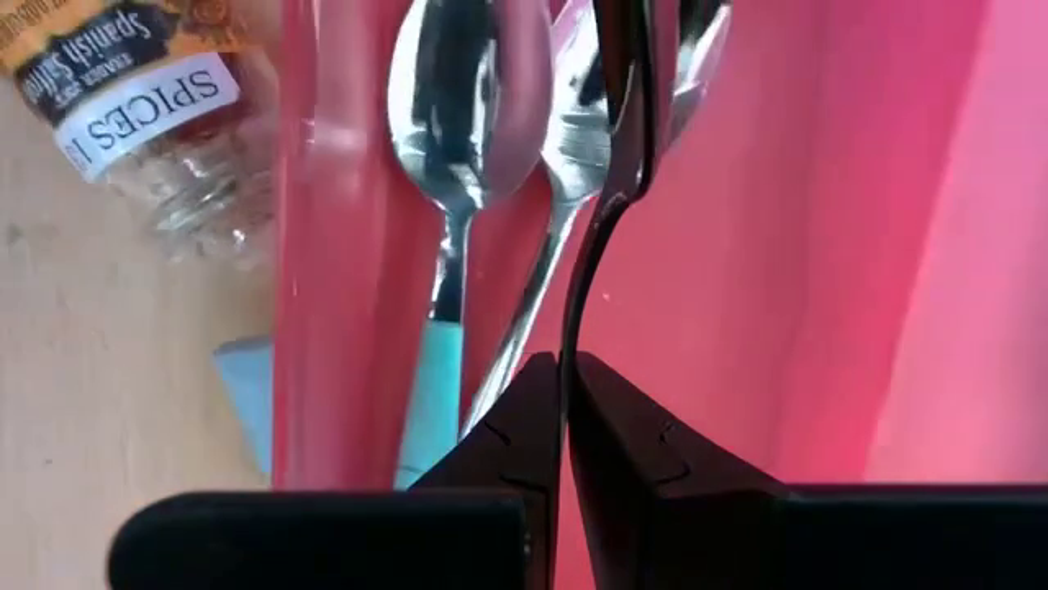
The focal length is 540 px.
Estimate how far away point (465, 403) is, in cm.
14.4
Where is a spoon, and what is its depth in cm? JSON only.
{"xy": [470, 72], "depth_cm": 11.9}
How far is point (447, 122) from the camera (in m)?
0.123
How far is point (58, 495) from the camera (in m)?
0.139
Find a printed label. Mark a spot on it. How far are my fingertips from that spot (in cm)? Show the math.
Where the fingertips would meet: at (573, 381), depth ≈ 10.9 cm
Printed label: at (180, 90), depth ≈ 9.1 cm
Forward = object depth - fingertip depth = 9.1 - 10.9 = -1.8 cm
Right of the fingertips ≈ -6.9 cm
Down from the fingertips ≈ -5.3 cm
Distance = sqrt(forward^2 + right^2 + down^2) = sqrt((-1.8)^2 + (-6.9)^2 + (-5.3)^2) = 8.9 cm
